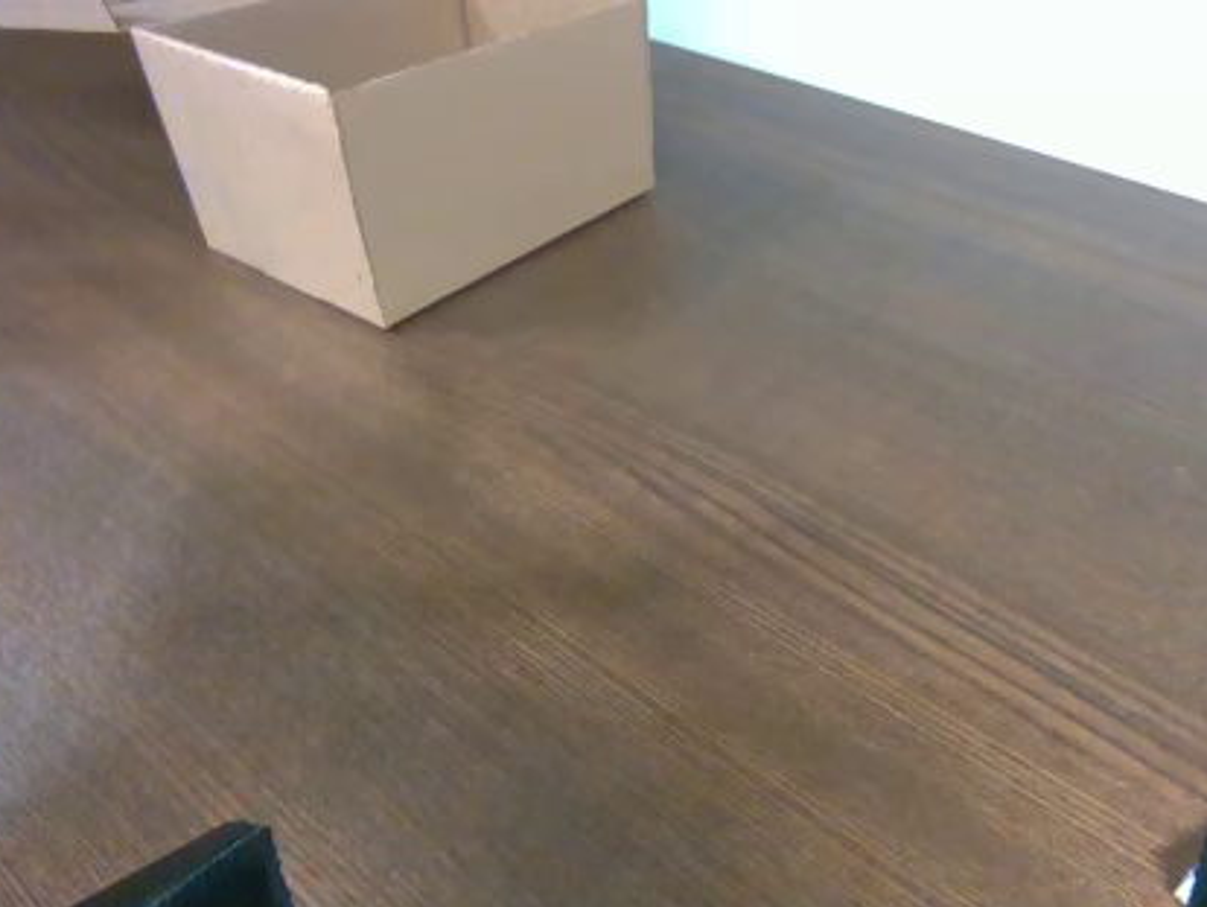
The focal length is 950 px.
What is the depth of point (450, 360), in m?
0.411
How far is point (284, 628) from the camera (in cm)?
29.8
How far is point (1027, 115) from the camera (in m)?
0.608
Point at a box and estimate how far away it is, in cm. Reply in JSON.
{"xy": [409, 132], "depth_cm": 38.7}
